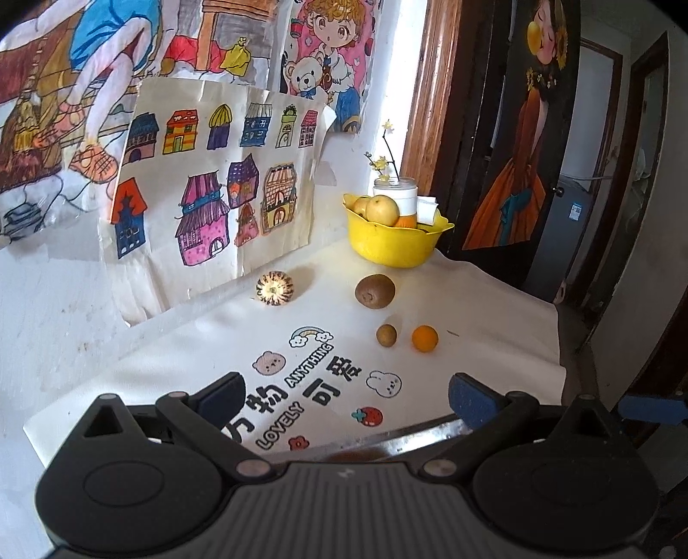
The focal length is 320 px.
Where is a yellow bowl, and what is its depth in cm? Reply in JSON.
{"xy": [395, 247], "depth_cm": 55.0}
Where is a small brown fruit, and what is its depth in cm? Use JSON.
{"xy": [385, 334], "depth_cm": 40.6}
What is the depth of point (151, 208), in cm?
28.1
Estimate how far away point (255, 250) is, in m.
0.453
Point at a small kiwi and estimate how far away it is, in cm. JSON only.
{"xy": [376, 290], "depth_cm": 45.8}
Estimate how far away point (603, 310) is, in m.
1.338
